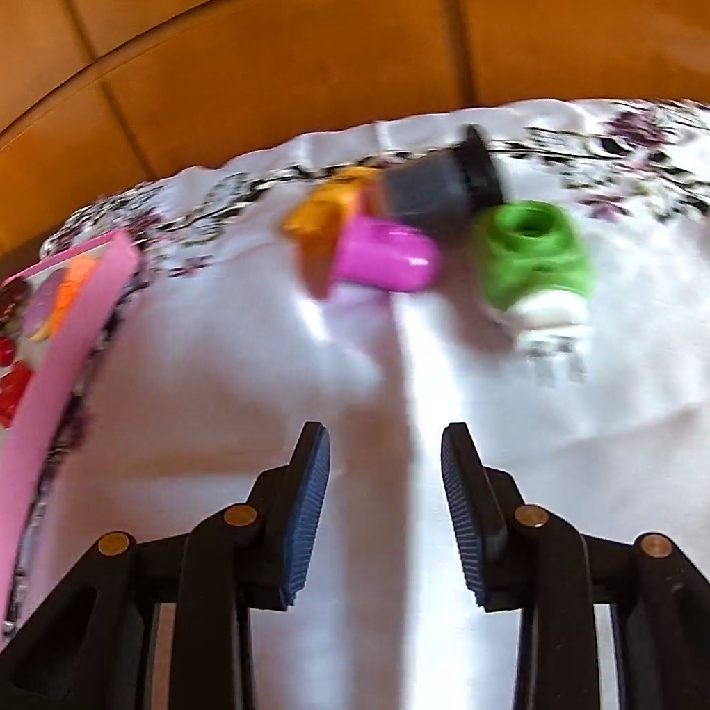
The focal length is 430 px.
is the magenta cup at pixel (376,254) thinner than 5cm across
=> Yes
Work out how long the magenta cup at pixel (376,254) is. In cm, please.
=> 5cm
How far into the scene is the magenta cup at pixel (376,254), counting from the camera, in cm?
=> 18cm
